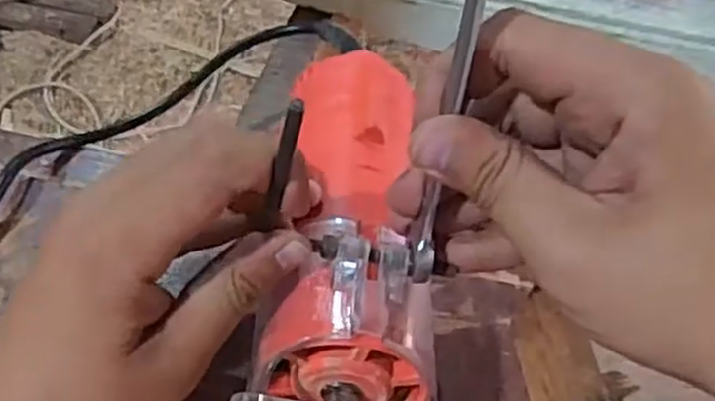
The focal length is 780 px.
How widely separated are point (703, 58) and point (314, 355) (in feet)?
1.400

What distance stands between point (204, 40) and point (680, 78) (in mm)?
1176

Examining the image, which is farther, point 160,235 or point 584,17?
point 584,17

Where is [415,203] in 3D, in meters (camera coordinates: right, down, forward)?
(0.019, 0.001, 0.275)

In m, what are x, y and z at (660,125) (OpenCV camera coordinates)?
(0.080, -0.020, 0.219)

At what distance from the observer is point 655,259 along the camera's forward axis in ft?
0.707

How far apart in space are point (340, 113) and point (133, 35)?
1060 millimetres

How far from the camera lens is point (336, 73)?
14.45 inches

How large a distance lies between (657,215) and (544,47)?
5.7cm

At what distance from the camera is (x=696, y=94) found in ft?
0.742

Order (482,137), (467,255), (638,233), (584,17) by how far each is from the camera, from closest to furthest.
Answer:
(638,233)
(482,137)
(467,255)
(584,17)

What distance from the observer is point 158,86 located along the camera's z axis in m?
1.241

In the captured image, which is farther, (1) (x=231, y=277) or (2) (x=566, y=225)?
(1) (x=231, y=277)

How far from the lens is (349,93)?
1.180 ft

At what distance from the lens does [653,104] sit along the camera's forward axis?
0.220 m

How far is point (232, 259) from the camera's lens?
0.264 metres

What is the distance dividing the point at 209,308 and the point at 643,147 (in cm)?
14.2

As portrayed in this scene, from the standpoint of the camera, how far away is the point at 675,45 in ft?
1.901

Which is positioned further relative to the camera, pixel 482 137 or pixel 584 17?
pixel 584 17

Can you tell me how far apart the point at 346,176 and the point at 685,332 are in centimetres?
15.2

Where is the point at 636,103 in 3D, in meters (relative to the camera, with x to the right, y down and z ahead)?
(0.075, -0.026, 0.222)

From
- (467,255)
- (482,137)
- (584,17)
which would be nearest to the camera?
(482,137)

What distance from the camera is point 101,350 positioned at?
0.765ft
